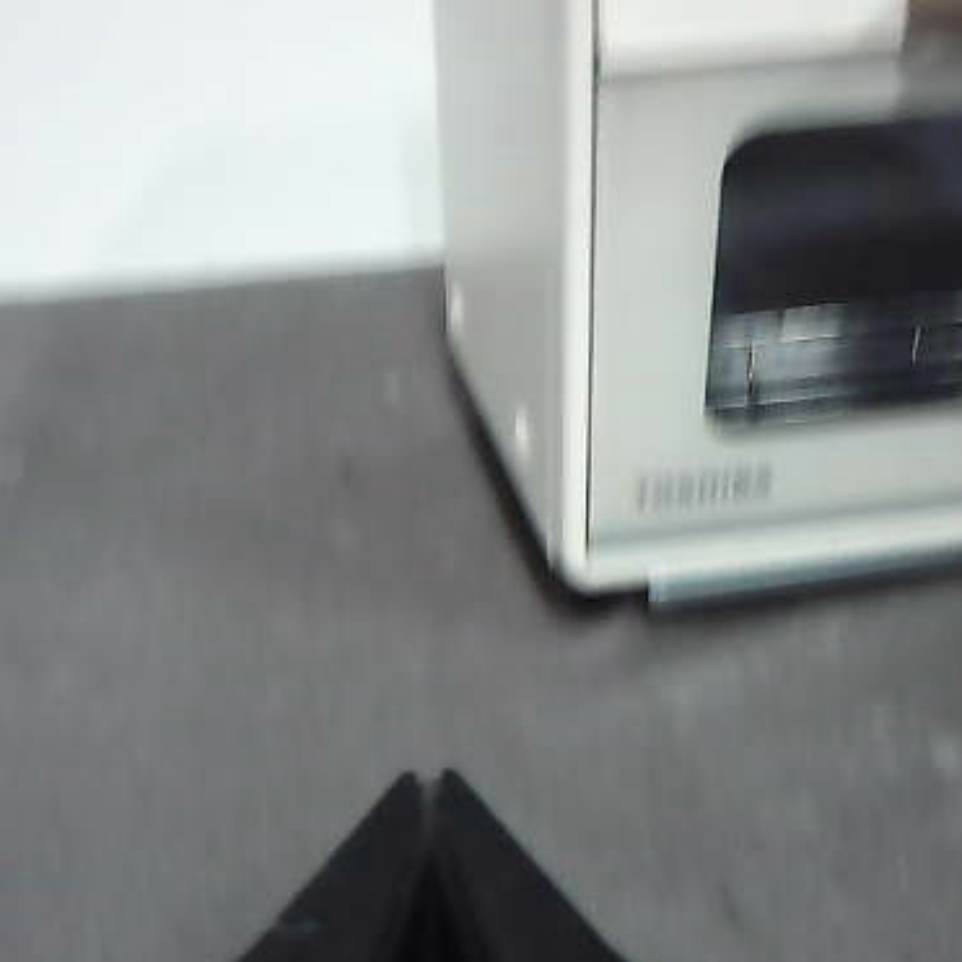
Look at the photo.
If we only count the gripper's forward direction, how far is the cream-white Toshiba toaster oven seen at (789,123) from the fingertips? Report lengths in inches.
about 7.9 in

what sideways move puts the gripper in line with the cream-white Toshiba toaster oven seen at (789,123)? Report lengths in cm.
right by 8.6 cm

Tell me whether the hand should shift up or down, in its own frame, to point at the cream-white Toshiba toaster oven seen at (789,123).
up

